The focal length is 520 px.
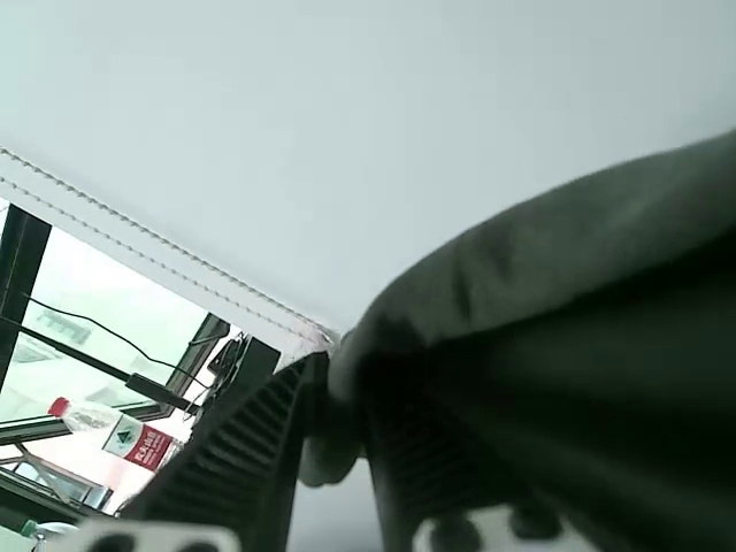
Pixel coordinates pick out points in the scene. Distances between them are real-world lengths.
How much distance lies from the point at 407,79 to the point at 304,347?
34.4cm

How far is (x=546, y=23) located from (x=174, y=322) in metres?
2.308

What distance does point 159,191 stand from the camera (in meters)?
0.579

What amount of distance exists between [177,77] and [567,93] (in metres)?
0.368

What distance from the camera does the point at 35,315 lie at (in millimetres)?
2496

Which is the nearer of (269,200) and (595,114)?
(595,114)

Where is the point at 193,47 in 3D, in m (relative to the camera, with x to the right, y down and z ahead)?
(-0.162, -0.214, 0.488)

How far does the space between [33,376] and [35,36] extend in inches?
101.46

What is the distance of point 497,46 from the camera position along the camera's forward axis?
45.8 cm

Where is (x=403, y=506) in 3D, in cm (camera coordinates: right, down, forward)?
(0.6, 3.7, 8.3)

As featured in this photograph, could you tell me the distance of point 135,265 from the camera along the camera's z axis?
610 millimetres

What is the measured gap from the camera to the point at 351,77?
1.596ft

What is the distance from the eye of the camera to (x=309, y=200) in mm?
559

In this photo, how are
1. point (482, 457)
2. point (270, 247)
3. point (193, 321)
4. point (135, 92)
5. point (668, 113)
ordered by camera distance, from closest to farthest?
point (482, 457) → point (668, 113) → point (135, 92) → point (270, 247) → point (193, 321)

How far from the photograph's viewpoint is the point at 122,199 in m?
0.592

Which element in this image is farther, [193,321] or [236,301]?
[193,321]

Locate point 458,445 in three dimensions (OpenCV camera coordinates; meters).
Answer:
(0.017, 0.031, 0.096)

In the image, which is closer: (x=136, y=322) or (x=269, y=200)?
(x=269, y=200)

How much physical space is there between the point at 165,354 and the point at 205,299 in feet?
6.893

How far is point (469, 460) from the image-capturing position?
9.2 cm

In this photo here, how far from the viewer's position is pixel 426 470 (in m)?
0.090

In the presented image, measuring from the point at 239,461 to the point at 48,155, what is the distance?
0.605 meters

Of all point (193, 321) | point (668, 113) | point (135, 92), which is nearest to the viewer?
point (668, 113)
